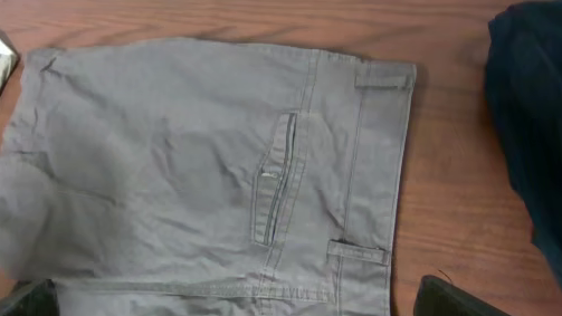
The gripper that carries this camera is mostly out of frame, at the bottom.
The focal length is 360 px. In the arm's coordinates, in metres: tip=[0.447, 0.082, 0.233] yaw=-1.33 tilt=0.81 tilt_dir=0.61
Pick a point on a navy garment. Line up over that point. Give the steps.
Navy garment: pixel (541, 60)
Where the gripper would land: (333, 299)
Gap right in the image: about 0.160 m
Gap up in the image: about 0.161 m
Image right, in the arm's axes = (cos(yaw), sin(yaw)) = (cos(-1.33), sin(-1.33)) = (0.238, -0.971)
Image up, in the arm's axes = (-sin(yaw), cos(yaw)) = (0.971, 0.238)
Move = gap right * image right + gap up * image up = 0.160 * (0.238, -0.971) + 0.161 * (0.971, 0.238) = (0.194, -0.117) m
Target = tip + move = (0.447, 0.082) + (0.194, -0.117) = (0.641, -0.035) m
Length of the move = sqrt(0.194^2 + (-0.117)^2) = 0.227 m
Lined up before the move (within 0.02 m)? 0.227 >= 0.02, so no
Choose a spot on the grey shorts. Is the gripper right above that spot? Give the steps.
Grey shorts: pixel (186, 191)
Where the gripper would land: (333, 299)
Gap right in the image: about -0.145 m
Gap up in the image: about 0.108 m
Image right, in the arm's axes = (cos(yaw), sin(yaw)) = (cos(-1.33), sin(-1.33)) = (0.238, -0.971)
Image up, in the arm's axes = (-sin(yaw), cos(yaw)) = (0.971, 0.238)
Move = gap right * image right + gap up * image up = -0.145 * (0.238, -0.971) + 0.108 * (0.971, 0.238) = (0.070, 0.166) m
Target = tip + move = (0.447, 0.082) + (0.070, 0.166) = (0.517, 0.248) m
Length of the move = sqrt(0.070^2 + 0.166^2) = 0.180 m
Lined up (within 0.02 m)? 0.180 >= 0.02, so no
